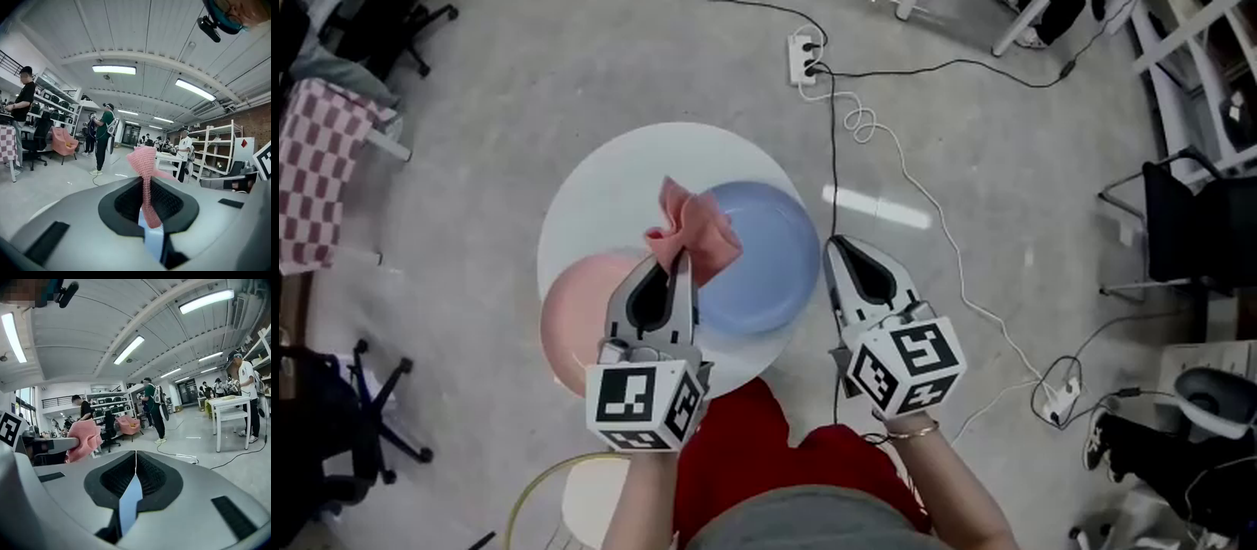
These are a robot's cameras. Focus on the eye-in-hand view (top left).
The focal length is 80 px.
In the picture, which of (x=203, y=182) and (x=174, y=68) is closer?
(x=203, y=182)

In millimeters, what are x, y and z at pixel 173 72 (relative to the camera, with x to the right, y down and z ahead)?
(942, -1679, 1637)

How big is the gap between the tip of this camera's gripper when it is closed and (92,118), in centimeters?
202.4

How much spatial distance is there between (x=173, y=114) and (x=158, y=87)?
2122 mm

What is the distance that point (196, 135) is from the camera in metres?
3.132

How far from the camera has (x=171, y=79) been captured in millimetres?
1909

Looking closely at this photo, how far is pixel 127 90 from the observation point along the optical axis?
3066 millimetres

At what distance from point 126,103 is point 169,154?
352.2 cm

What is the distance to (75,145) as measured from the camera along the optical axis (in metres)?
2.023

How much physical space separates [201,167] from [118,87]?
4.284m

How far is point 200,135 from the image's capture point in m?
2.880

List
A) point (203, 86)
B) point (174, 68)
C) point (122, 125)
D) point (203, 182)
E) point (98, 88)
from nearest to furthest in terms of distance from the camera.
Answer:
point (203, 182) → point (174, 68) → point (203, 86) → point (98, 88) → point (122, 125)

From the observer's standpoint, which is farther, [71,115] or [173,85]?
[71,115]

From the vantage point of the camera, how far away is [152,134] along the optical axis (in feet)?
16.661

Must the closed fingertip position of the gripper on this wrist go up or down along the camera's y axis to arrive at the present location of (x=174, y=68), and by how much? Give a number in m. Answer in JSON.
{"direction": "up", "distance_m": 1.556}

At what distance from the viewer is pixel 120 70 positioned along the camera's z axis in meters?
1.663

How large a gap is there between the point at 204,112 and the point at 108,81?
13.025 ft

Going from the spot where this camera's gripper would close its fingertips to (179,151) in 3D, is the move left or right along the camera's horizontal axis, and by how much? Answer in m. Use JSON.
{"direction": "right", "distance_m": 1.023}

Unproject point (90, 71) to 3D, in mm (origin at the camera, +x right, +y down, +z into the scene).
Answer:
(-1608, -2195, 2219)

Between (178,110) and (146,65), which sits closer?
(146,65)

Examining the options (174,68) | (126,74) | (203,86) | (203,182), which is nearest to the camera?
(203,182)

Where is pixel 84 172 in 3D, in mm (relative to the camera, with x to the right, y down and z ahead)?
(-1171, 820, 1569)

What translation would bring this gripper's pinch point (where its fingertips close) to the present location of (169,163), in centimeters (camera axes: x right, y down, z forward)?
(80.3, 64.4, 167.5)

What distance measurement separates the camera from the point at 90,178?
1.436 meters

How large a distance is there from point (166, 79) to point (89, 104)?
501.9cm

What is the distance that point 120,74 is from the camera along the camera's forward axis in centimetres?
222.0

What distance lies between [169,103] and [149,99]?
2.839 feet
